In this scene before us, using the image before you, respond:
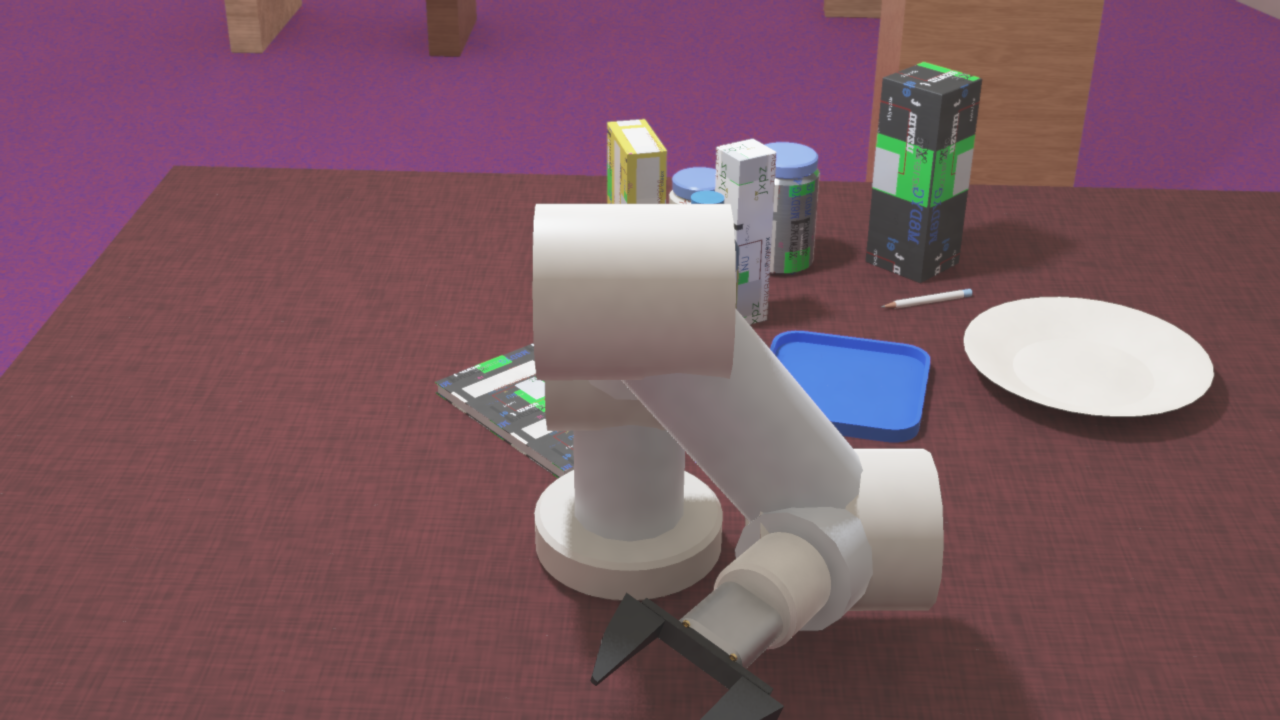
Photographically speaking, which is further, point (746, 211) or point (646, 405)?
point (746, 211)

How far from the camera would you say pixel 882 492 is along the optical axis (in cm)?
96.5

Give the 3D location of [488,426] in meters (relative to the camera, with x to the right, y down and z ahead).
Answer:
(-0.132, 0.058, 1.291)

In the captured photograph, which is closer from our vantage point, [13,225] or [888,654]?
[888,654]

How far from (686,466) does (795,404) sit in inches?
12.43

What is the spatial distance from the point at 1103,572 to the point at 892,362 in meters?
0.333

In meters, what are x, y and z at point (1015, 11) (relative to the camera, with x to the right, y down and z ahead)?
(0.666, -0.618, 2.630)

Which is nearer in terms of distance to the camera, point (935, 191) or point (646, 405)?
point (646, 405)

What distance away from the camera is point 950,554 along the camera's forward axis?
114.1 centimetres

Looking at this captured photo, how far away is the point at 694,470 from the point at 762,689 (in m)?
0.404

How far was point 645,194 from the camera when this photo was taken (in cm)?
141.4

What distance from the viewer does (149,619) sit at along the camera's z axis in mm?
1066

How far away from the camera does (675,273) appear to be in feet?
2.835

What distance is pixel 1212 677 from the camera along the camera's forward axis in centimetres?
102.3

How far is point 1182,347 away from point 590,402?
65.7 centimetres

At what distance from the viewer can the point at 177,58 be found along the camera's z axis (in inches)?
167.70

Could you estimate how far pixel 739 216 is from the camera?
1.393m
